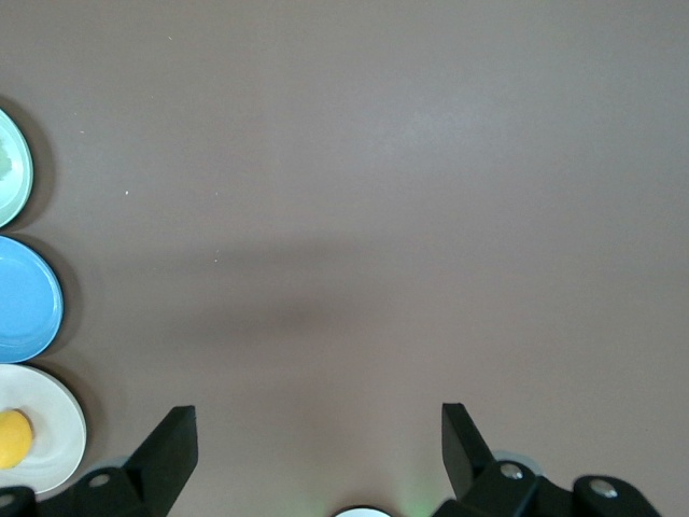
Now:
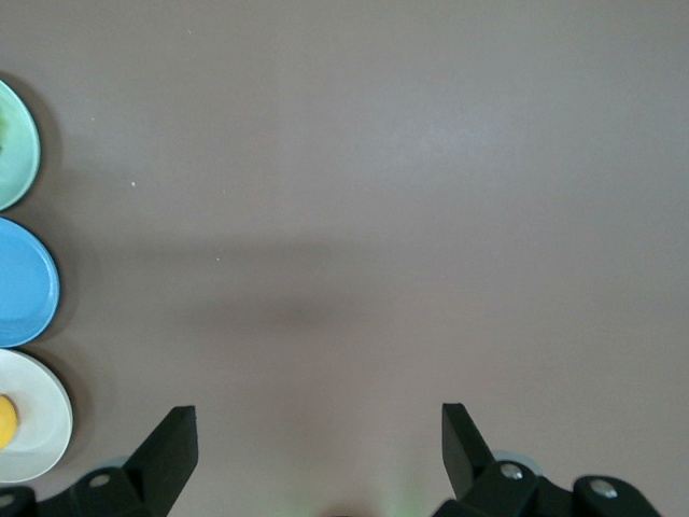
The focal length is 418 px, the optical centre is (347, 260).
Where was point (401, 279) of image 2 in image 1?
[398, 267]
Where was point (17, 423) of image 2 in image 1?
[32, 436]
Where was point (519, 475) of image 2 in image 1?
on the gripper
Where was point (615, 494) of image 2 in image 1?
on the gripper
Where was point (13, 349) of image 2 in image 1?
[22, 364]
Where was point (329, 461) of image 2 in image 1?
[341, 453]
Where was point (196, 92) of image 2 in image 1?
[181, 96]
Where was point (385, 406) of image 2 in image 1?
[393, 395]
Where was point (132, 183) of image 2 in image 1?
[126, 192]
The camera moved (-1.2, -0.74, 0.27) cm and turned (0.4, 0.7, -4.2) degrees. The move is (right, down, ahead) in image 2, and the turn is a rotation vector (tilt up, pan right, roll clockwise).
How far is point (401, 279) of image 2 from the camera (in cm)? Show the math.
Match in image 1: (398, 267)
Lens distortion: small
Without the rotation = (398, 267) rotated by (-0.4, -0.7, 4.2) degrees = (392, 273)
Shift in x = 392 − 401 = -9 px, too small to triangulate
Depth by eye ≈ 59.6 cm
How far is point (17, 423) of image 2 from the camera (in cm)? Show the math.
Match in image 1: (32, 436)
Lens distortion: small
Without the rotation = (32, 436) rotated by (-0.4, -0.7, 4.2) degrees = (11, 417)
Shift in x = 11 − 17 = -6 px, too small to triangulate
Depth by eye ≈ 64.5 cm
